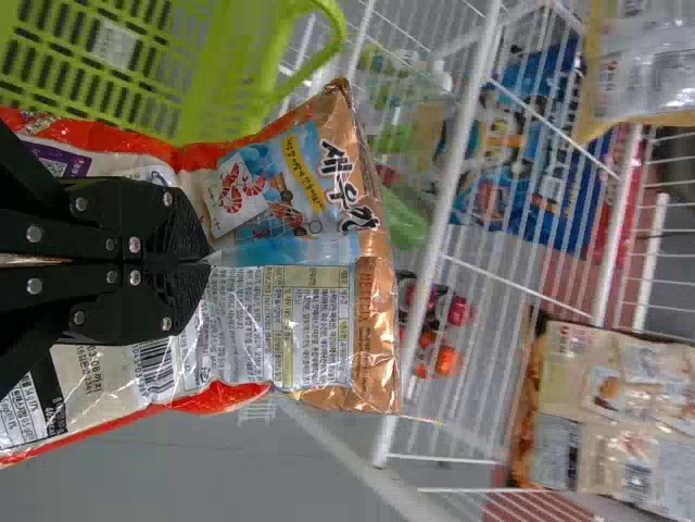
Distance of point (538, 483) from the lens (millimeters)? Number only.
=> 369
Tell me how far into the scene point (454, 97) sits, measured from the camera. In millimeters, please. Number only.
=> 624
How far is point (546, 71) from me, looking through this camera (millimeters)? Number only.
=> 535
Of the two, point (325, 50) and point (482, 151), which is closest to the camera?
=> point (325, 50)
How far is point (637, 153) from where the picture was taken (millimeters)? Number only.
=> 500
